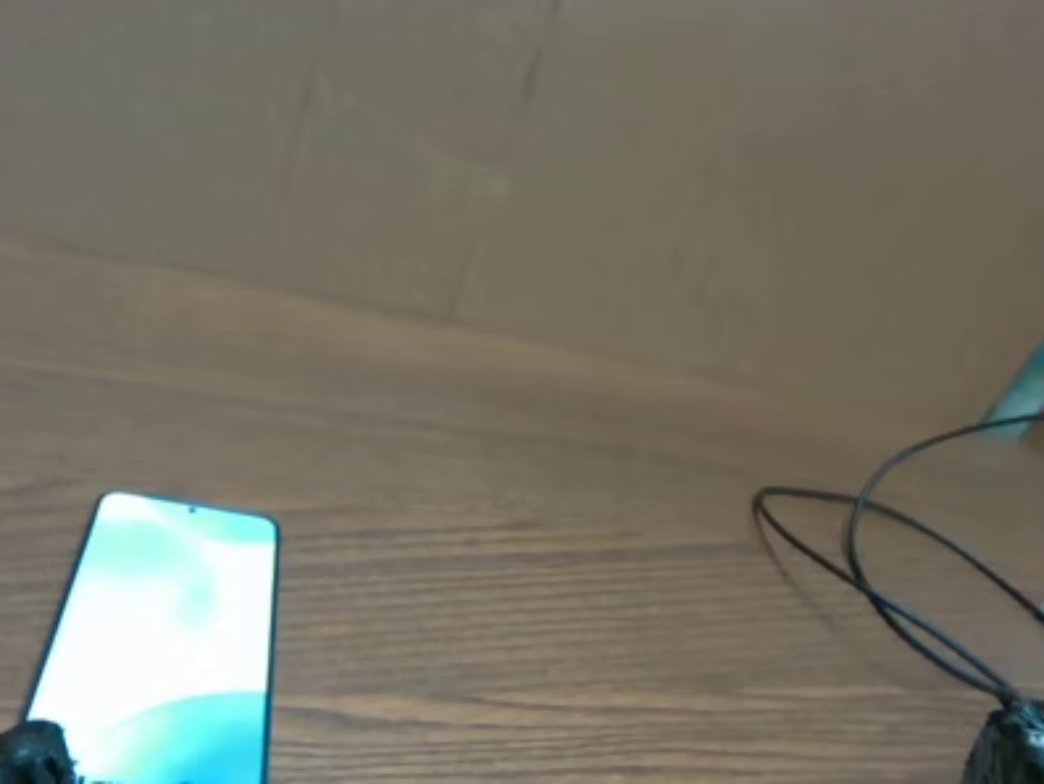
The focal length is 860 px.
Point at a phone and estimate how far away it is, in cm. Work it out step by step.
Position in the image: (161, 648)
Opposite edges: (43, 666), (271, 678)
Size in pixels = √((271 - 43)² + (678 - 666)²) = 228 px
Actual size ≈ 7.3 cm
Distance = focal length · actual size / size in pixels = 860 · 7.3 / 228 = 27.5 cm
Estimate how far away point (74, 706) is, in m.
0.264
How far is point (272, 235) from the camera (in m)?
0.585
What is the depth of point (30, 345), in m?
0.434
